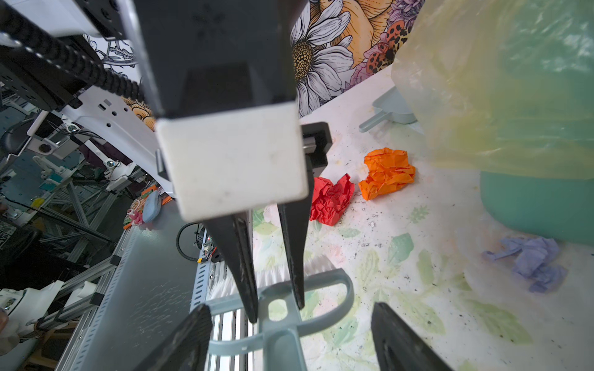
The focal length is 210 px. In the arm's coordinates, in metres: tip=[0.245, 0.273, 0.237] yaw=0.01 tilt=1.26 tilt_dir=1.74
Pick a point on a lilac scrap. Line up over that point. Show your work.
Lilac scrap: pixel (537, 259)
Spot straight below the gripper: (310, 328)
Error right in the picture ≈ 0.187 m
Error up in the picture ≈ 0.072 m
Picture right, in the arm's axes = (cos(yaw), sin(yaw)) = (cos(0.01), sin(0.01)) = (1.000, 0.010)
Picture up, in the arm's axes = (-sin(yaw), cos(yaw)) = (-0.010, 1.000)
Move = error right × picture right + error up × picture up = 0.187 × (1.000, 0.010) + 0.072 × (-0.010, 1.000) = (0.186, 0.074) m
Goal = tip + move = (0.245, 0.273) + (0.186, 0.074) = (0.431, 0.347) m
Length of the move = √(0.186² + 0.074²) = 0.200 m
Lined up to begin with (within 0.02 m)? 0.200 ≥ 0.02, so no
